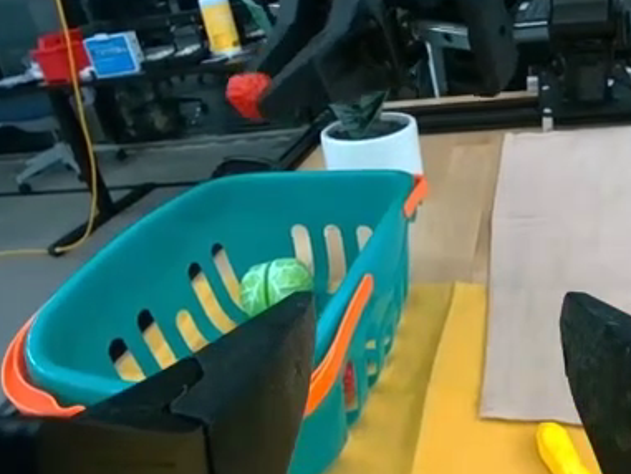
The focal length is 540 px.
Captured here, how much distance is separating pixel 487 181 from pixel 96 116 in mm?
3794

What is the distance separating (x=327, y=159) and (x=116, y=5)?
3503mm

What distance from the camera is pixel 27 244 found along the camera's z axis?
2.887 m

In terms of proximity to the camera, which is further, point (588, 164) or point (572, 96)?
point (572, 96)

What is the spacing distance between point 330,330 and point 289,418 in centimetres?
13.1

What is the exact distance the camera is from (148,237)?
344mm

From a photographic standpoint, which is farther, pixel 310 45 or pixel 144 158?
pixel 144 158

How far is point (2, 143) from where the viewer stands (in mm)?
4103

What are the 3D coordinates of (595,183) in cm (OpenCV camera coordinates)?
(26.7, -5.1, 47.7)

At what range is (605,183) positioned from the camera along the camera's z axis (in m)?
0.473

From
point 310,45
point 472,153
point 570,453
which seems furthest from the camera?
point 472,153

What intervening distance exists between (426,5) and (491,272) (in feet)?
0.674

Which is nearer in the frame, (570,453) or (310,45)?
(570,453)

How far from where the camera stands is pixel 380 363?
0.310 meters

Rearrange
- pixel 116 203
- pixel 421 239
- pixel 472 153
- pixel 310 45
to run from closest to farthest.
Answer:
pixel 310 45
pixel 421 239
pixel 472 153
pixel 116 203

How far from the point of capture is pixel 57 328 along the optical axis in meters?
0.284

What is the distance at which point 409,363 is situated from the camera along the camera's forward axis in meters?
0.325

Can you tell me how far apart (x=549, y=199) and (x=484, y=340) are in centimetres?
20.3

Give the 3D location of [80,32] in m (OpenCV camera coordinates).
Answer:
(-0.893, -0.789, 2.176)

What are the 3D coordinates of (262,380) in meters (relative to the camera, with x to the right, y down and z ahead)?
(-0.007, 0.019, 0.075)

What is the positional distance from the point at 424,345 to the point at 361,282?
0.395 ft

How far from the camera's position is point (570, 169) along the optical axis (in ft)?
1.684

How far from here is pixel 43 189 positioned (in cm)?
363.4
